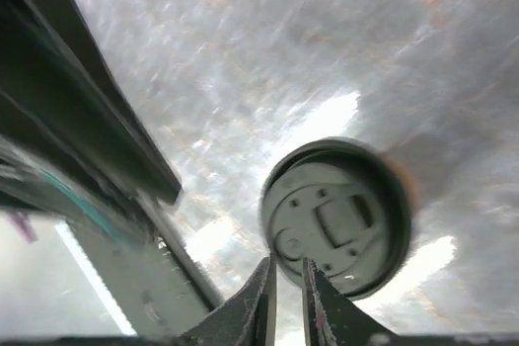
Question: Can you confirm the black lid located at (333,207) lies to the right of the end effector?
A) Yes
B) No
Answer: A) Yes

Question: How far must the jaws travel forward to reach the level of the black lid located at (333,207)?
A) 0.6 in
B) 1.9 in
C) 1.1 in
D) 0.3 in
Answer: B) 1.9 in

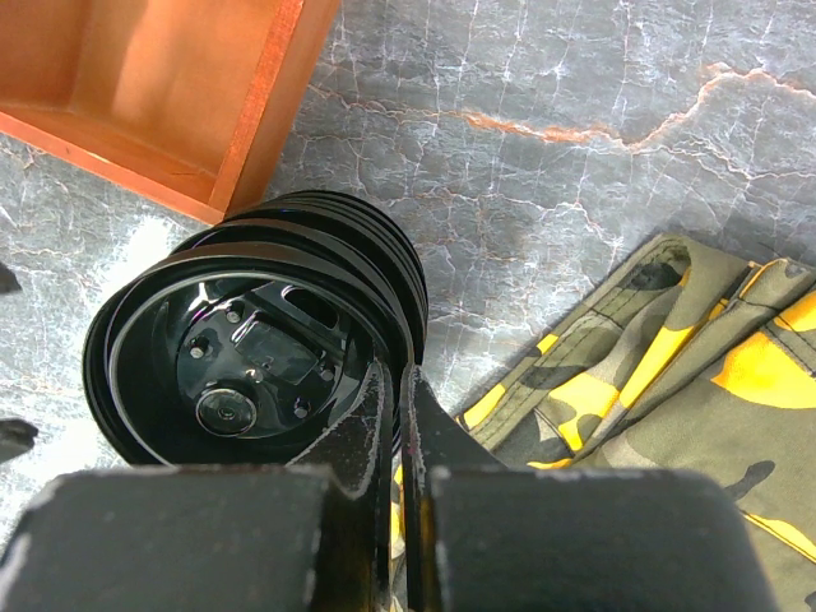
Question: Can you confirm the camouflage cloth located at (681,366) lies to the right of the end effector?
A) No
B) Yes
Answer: B) Yes

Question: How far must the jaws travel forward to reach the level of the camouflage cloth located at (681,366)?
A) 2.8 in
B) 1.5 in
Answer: B) 1.5 in

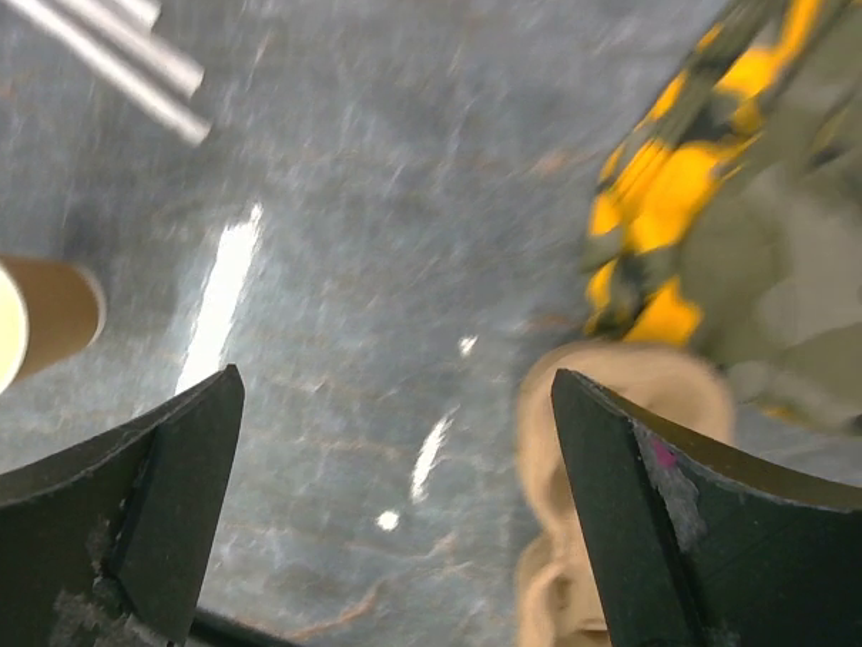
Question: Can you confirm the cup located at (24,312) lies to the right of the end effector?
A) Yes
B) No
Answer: B) No

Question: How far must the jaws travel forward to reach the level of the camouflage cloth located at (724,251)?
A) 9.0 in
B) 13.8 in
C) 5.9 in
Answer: C) 5.9 in

